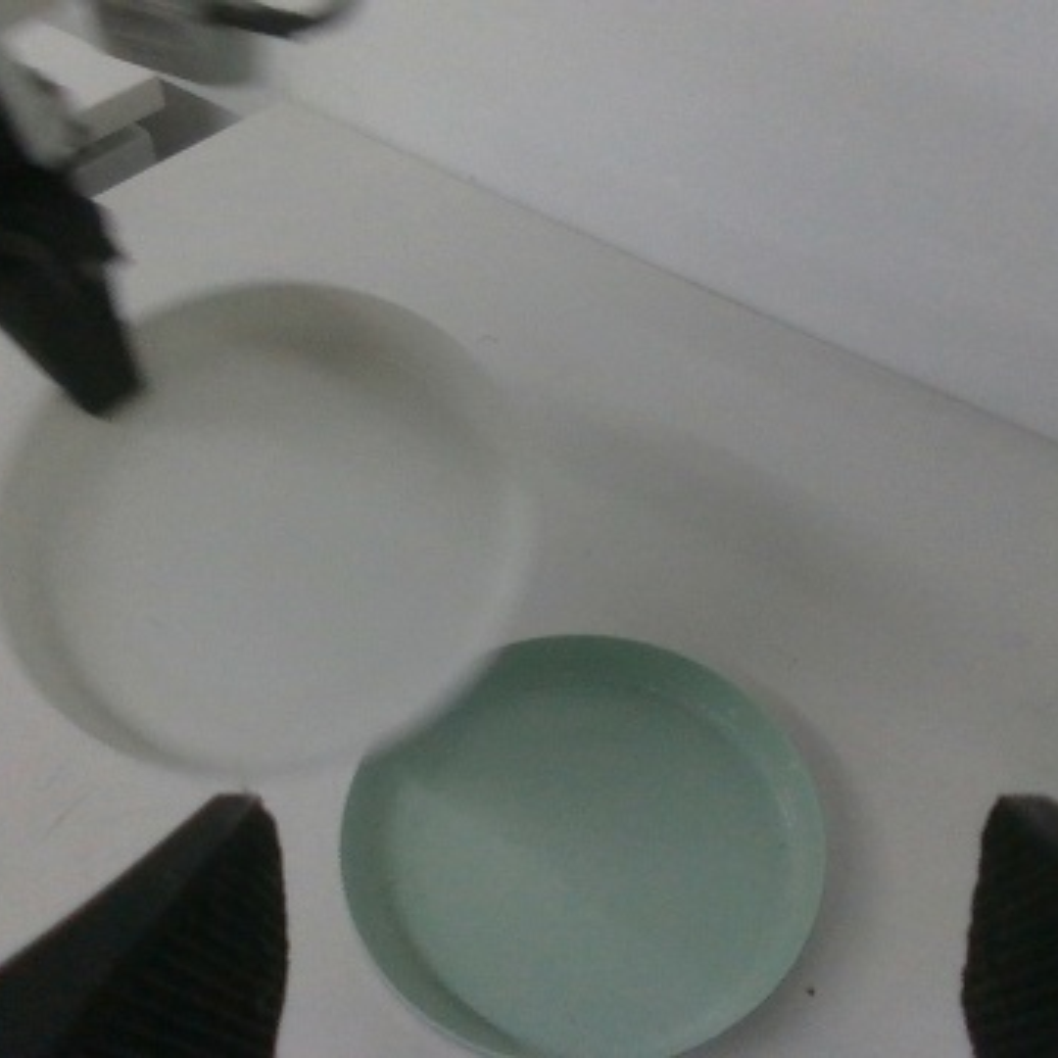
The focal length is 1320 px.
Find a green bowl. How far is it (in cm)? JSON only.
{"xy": [598, 865], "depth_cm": 50.3}
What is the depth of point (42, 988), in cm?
8.2
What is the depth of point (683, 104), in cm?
72.4
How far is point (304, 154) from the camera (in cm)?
86.1
